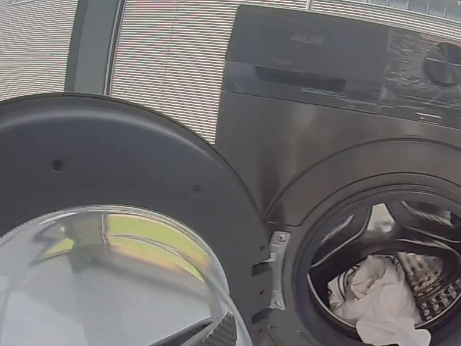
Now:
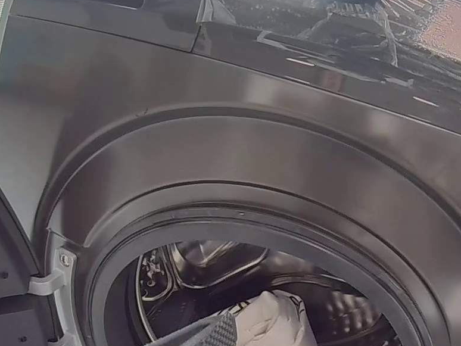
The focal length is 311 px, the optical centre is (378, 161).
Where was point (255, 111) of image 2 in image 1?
[407, 138]
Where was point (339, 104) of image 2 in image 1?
[446, 130]
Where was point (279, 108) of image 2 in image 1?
[419, 135]
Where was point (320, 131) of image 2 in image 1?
[436, 144]
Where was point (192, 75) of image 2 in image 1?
[374, 124]
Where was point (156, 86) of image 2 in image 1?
[354, 131]
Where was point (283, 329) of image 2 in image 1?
[393, 273]
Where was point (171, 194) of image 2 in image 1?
[362, 185]
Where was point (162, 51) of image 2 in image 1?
[356, 113]
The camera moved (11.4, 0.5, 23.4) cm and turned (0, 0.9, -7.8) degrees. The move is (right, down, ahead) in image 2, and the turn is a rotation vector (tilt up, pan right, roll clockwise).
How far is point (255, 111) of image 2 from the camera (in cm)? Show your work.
In image 1: (407, 138)
Lens distortion: too large to triangulate
Depth by eye ≈ 18.8 cm
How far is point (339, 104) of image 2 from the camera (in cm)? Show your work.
In image 1: (446, 130)
Lens distortion: small
Corrected for the turn = (446, 130) rotated by (0, -0.9, 7.8) degrees = (444, 139)
Disparity in x = 444 − 339 = 105 px
Pixels from centre = 444 − 378 = 66 px
Depth = (focal length × move right − pixels from centre × move ahead) ÷ disparity = (311 × 11.4 − 66 × 23.4) ÷ 105 = (3545.4 − 1544.4) ÷ 105 = 2001 ÷ 105 = 19.1 cm
